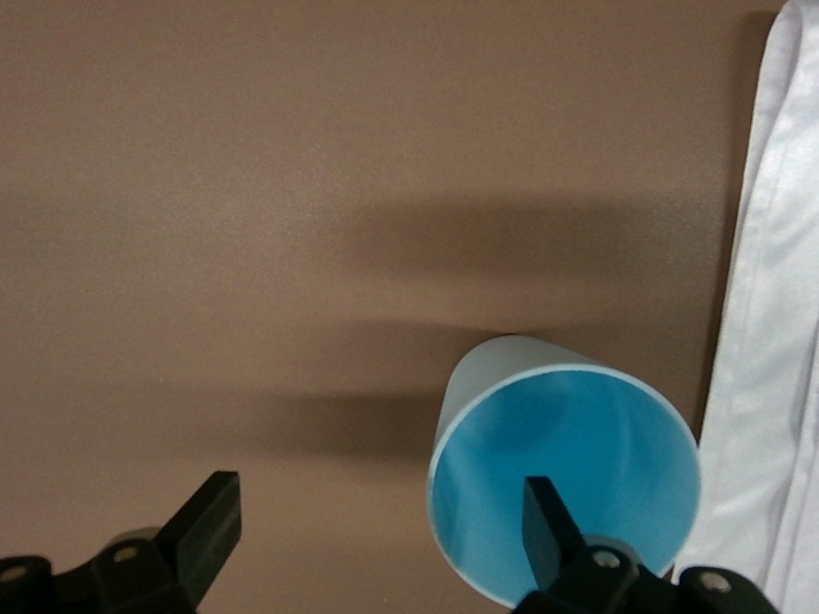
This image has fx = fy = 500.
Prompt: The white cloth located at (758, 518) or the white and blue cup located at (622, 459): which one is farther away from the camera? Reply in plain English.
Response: Of the pair the white cloth located at (758, 518) and the white and blue cup located at (622, 459), the one farther out is the white cloth.

